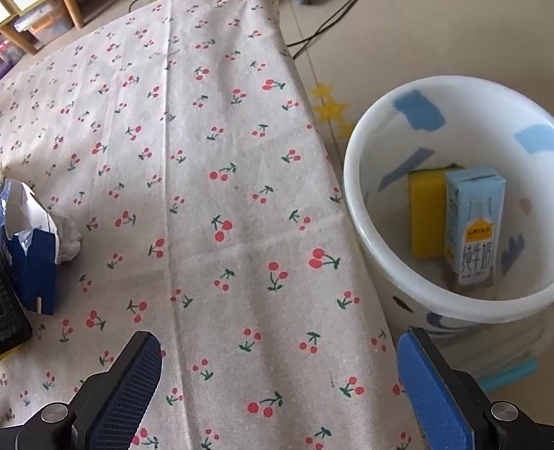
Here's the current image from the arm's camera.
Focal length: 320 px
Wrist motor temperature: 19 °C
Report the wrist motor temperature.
19 °C
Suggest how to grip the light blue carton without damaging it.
Gently, by its sides, without crushing it.
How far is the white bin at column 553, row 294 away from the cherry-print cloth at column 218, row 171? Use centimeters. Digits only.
23.6
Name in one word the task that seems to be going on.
Tidying
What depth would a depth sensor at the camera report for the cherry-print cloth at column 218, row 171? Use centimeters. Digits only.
25.2
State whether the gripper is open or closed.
The gripper is open.
